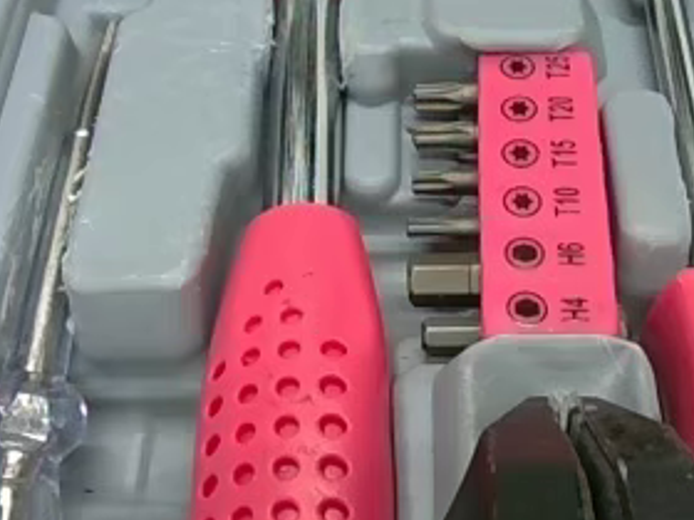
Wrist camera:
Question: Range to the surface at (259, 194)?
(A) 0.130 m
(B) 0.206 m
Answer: A

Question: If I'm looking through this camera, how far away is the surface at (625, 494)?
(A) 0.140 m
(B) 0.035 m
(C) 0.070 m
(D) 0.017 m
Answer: C

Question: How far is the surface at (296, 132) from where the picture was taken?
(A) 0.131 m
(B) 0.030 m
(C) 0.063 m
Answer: A

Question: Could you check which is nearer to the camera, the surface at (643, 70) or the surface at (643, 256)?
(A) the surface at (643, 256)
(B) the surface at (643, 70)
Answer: A

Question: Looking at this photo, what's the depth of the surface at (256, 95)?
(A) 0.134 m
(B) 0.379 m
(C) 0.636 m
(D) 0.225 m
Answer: A

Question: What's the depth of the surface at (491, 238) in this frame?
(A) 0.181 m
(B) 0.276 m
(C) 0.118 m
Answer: C

